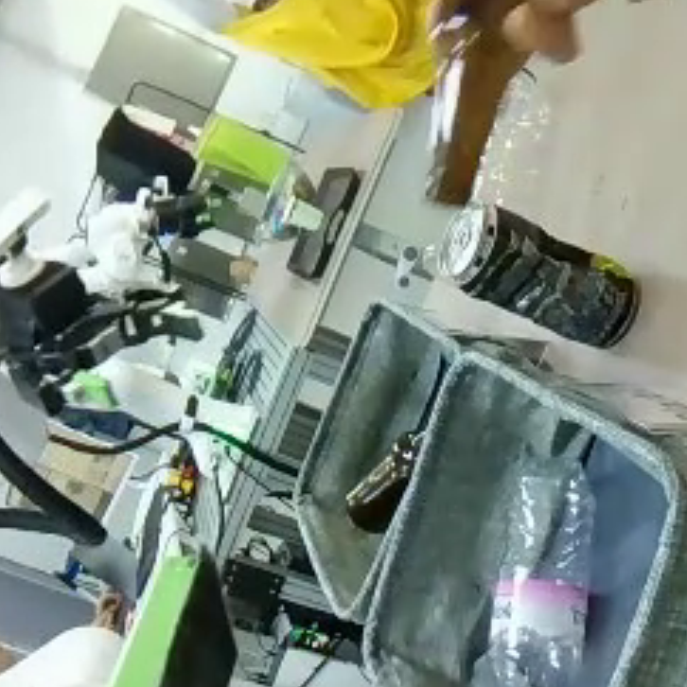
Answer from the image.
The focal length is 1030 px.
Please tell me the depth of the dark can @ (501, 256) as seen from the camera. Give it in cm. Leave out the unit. 64
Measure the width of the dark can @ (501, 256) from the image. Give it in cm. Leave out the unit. 5
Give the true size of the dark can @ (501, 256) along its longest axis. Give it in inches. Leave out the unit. 5
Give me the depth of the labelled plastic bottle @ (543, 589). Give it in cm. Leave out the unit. 57
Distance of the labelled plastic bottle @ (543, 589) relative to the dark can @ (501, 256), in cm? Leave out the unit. 20
